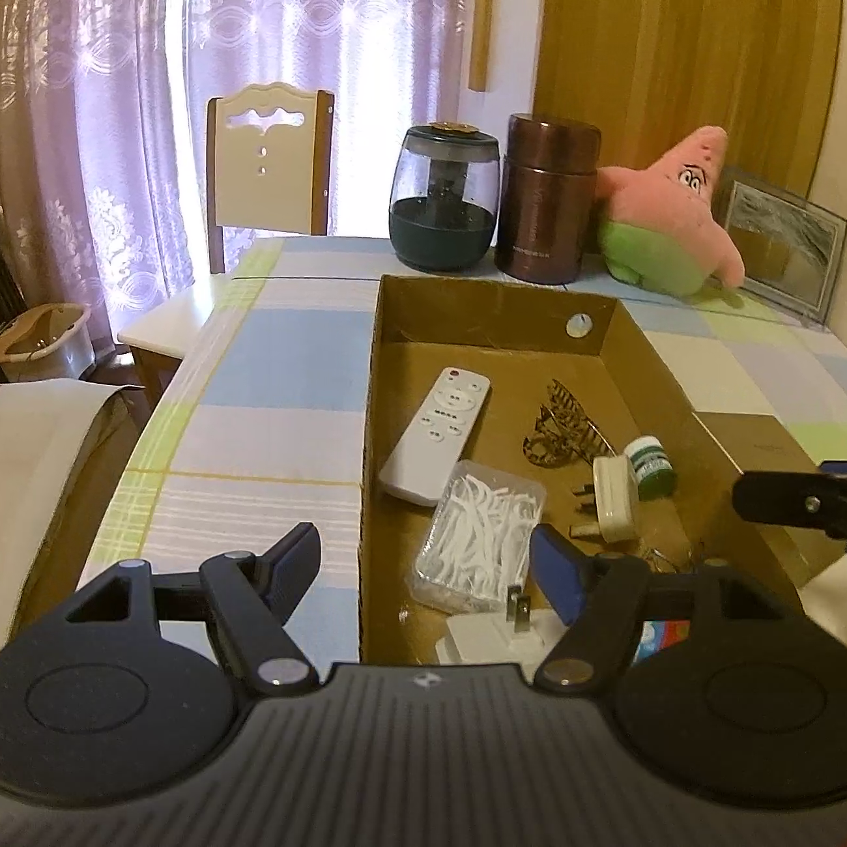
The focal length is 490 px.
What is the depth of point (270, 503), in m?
0.283
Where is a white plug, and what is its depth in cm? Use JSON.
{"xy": [616, 498], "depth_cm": 25.3}
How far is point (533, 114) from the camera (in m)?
0.491
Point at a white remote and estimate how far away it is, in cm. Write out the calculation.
Position in the image: (440, 429)
Edge pixels: (410, 422), (464, 448)
Apparent size = sqrt((464 - 410)^2 + (448 - 422)^2) = 60 px
Physical size ≈ 3.9 cm
Distance from the camera = focal length * physical size / apparent size = 490 * 3.9 / 60 = 31.9 cm
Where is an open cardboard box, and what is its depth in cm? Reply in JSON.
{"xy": [492, 313], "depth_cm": 40.9}
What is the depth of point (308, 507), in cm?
28.3
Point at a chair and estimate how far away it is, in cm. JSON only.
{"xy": [270, 163], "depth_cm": 104.4}
